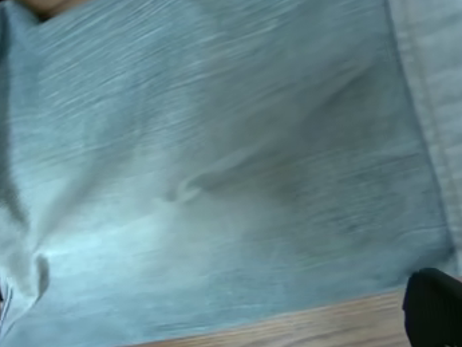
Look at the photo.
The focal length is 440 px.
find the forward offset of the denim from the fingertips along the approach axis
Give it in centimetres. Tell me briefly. Estimated 14.7 cm.
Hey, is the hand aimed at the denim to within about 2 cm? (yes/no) No.
